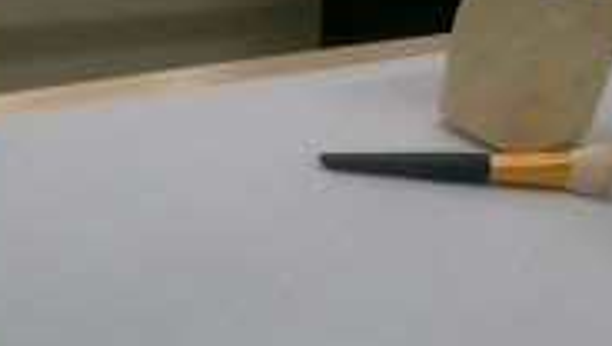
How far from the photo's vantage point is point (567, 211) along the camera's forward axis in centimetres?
41.6

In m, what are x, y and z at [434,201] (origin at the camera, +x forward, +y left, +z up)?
(0.410, -0.070, -0.017)

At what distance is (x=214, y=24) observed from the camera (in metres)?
1.823

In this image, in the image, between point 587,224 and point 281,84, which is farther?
point 281,84

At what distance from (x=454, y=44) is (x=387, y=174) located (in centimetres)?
11.0

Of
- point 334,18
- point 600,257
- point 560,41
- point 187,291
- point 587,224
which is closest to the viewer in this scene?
point 187,291

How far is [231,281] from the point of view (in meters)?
0.315

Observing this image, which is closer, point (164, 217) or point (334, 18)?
point (164, 217)

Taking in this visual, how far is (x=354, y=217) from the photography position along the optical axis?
14.99 inches

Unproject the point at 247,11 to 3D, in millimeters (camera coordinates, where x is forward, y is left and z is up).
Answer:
(1871, 153, 404)

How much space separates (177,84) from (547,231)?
32.6 cm

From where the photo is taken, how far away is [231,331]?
284 millimetres

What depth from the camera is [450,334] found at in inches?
11.78

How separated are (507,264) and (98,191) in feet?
0.692

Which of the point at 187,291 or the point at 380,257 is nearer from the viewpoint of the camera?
the point at 187,291

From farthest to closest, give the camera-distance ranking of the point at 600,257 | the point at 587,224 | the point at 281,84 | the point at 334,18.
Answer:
the point at 334,18 > the point at 281,84 > the point at 587,224 > the point at 600,257

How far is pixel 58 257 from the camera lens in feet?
1.032

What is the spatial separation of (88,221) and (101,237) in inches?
0.72

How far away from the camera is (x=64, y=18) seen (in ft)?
5.179

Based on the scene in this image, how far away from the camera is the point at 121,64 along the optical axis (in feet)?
5.605

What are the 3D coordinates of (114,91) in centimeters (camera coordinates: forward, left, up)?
(56.8, 15.2, 6.4)

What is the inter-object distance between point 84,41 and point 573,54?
4.497ft

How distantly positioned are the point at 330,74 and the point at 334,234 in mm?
258
